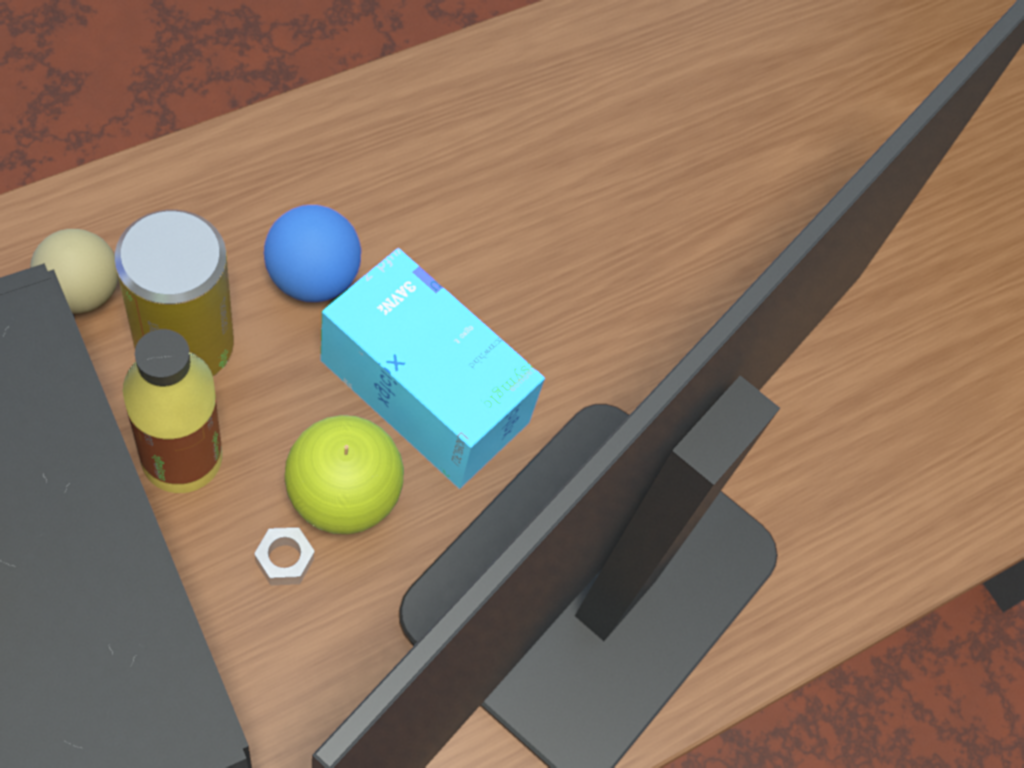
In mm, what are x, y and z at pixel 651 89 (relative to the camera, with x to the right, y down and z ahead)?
(109, -231, 1117)

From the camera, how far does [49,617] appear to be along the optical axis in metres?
0.72

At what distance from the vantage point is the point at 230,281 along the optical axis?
0.99 metres

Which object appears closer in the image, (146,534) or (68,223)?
(146,534)

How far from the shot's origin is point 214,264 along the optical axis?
2.822ft

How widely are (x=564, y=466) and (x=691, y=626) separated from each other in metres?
0.13

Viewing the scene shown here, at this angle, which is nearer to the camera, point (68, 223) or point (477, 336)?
point (477, 336)

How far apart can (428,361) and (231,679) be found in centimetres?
23.1

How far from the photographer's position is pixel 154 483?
3.015ft

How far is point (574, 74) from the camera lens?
1.11 m

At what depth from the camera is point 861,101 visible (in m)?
1.14

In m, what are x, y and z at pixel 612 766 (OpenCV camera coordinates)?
(0.062, 0.235, 0.873)

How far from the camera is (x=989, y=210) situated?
111.0 centimetres

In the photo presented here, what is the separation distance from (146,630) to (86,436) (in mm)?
114

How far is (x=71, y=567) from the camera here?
2.403 ft

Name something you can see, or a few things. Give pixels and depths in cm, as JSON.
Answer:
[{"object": "ball", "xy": [312, 253], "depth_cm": 94.2}, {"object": "can", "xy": [177, 282], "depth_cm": 85.1}]

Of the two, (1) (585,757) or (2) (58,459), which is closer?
(2) (58,459)

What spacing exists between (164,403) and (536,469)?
0.26 meters
